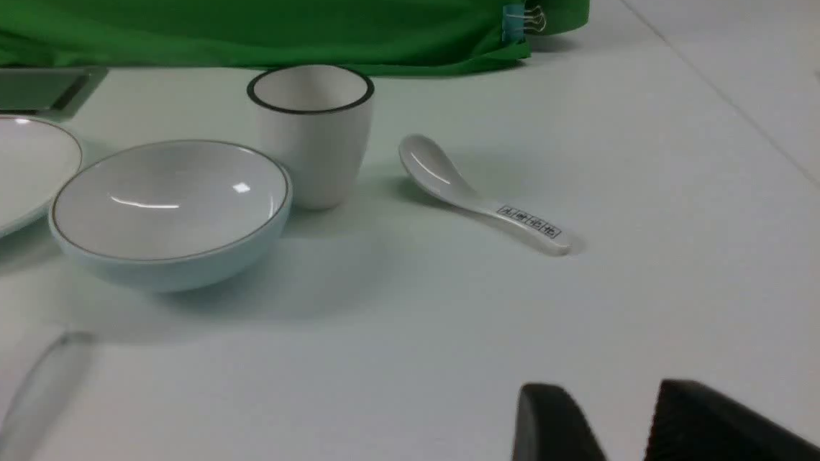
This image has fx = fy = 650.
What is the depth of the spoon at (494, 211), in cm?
42.9
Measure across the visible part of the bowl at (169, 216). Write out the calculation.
Actual size ≈ 11.9 cm
Opposite edges: (50, 229), (290, 203)
Size in the image = √((290 − 50)² + (229 − 203)²) = 241 px
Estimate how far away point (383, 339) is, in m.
0.331
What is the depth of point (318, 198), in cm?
41.6
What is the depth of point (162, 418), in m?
0.290
